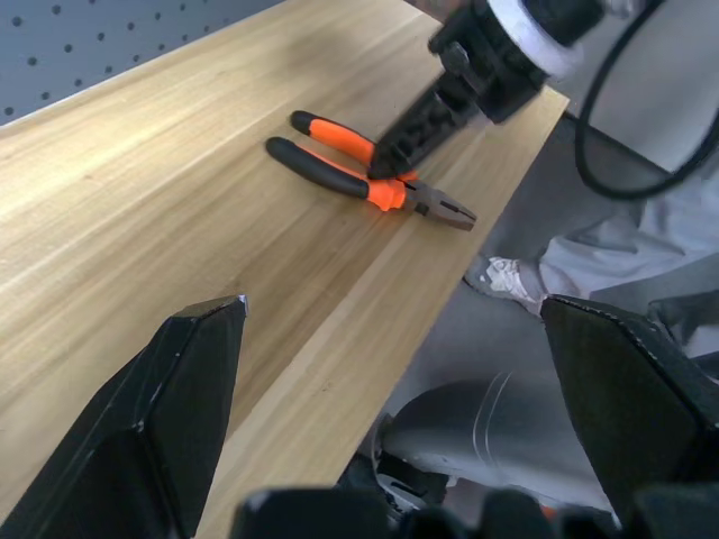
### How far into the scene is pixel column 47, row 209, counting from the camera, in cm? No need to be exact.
26

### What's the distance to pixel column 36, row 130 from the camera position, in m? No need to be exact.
0.28

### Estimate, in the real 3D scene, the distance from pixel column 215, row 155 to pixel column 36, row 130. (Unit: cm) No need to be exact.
11

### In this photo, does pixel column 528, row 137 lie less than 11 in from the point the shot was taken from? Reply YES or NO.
NO

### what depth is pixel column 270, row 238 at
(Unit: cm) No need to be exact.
29

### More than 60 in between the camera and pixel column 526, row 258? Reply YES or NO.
NO

